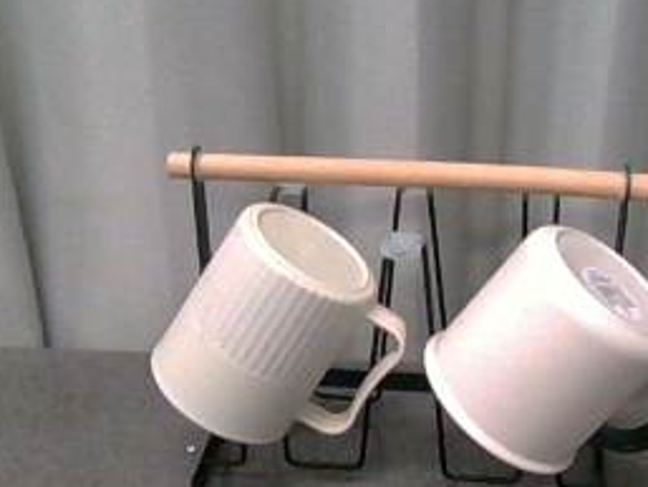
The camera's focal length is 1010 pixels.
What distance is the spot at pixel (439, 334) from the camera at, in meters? 0.496 m.
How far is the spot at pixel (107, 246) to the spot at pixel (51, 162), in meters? 0.064 m.
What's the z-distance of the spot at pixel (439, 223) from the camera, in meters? 0.567 m.
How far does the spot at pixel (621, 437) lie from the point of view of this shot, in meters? 0.501 m.
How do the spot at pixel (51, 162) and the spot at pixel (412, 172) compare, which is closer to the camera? The spot at pixel (412, 172).
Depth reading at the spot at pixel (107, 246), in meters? 0.687 m.
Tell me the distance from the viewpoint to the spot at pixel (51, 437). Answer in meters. 0.615 m.
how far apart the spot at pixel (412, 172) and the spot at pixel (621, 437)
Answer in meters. 0.173 m.
